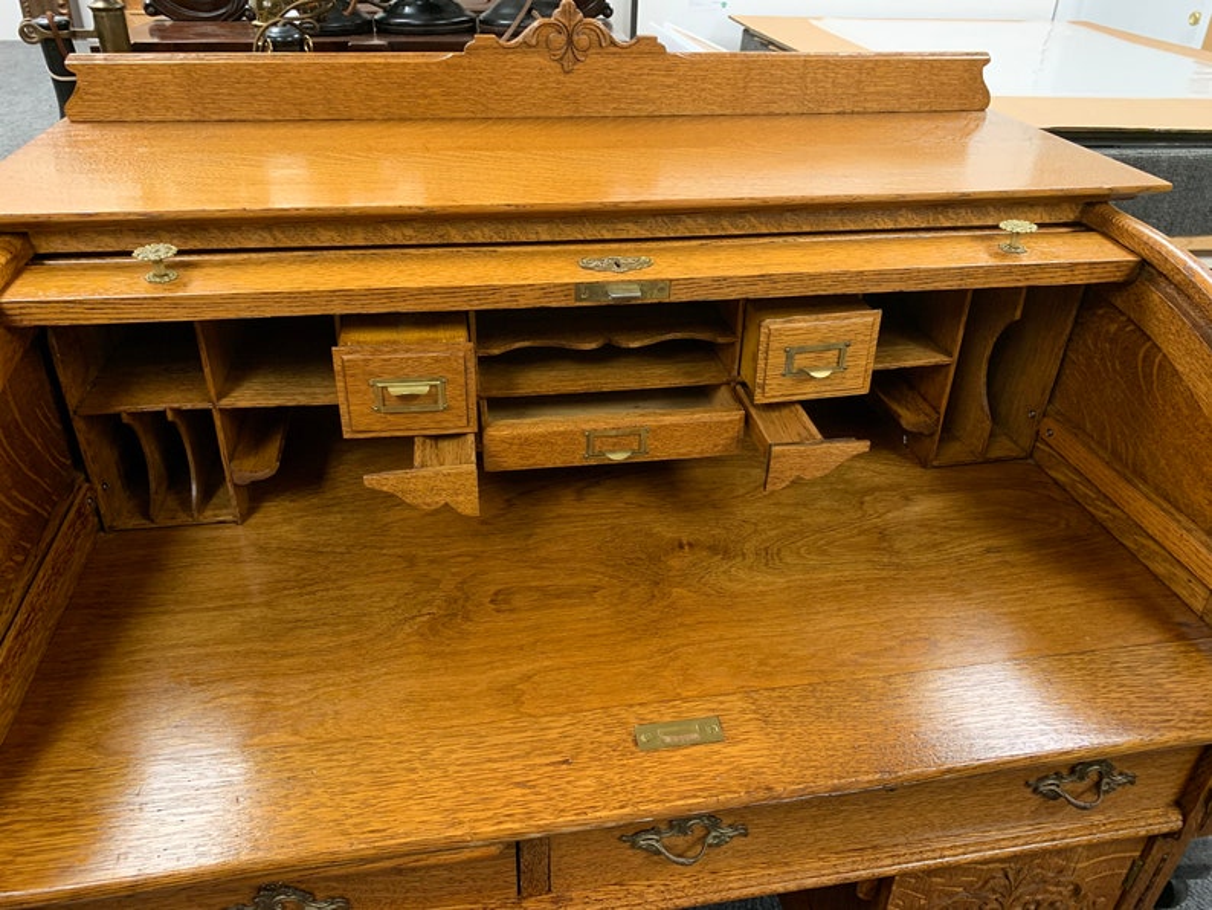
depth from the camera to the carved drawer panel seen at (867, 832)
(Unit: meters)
1.31

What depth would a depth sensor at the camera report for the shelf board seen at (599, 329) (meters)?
1.37

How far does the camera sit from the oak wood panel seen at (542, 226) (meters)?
1.28

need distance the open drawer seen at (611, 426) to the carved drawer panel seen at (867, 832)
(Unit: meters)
0.45

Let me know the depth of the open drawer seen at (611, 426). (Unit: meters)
1.35

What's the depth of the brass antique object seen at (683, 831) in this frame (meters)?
1.26

